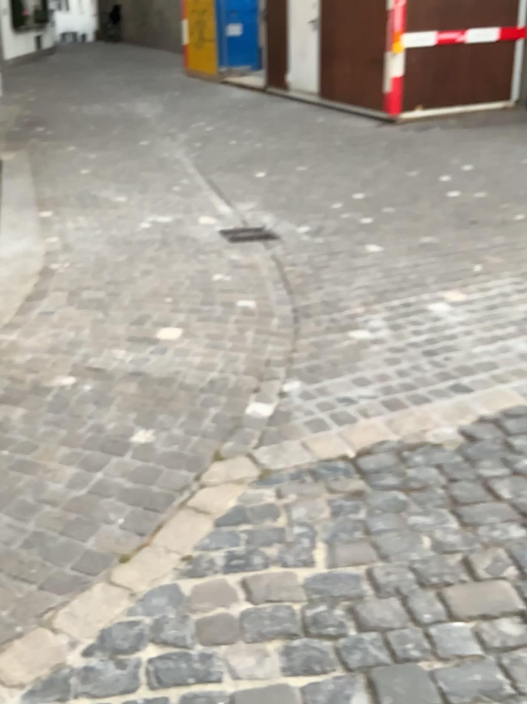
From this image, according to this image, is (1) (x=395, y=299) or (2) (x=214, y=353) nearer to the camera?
(2) (x=214, y=353)

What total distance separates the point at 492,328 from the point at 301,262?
1392 millimetres

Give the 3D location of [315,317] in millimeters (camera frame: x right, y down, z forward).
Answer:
(275, -183, 4145)

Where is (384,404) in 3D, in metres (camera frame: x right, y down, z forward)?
(0.50, 0.22, 3.28)

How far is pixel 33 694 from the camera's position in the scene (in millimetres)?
1869

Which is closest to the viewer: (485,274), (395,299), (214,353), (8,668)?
(8,668)

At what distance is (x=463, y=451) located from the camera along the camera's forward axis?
9.61 ft

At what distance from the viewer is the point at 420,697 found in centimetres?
189

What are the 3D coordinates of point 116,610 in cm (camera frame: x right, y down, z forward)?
(-40, 70, 214)

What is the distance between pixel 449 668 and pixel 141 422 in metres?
1.55

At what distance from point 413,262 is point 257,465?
2.48 metres

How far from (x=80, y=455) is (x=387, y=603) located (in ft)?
4.11

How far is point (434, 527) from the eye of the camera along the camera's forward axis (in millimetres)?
2508

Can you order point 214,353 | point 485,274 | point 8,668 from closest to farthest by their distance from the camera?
point 8,668 < point 214,353 < point 485,274

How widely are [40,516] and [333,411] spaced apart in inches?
50.2

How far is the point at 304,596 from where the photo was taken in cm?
221

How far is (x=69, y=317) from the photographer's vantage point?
4.06 m

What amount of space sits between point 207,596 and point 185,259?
3027 millimetres

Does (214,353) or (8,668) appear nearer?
(8,668)

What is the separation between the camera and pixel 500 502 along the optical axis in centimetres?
262

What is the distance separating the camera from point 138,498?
263cm

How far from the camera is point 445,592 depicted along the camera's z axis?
7.29 feet
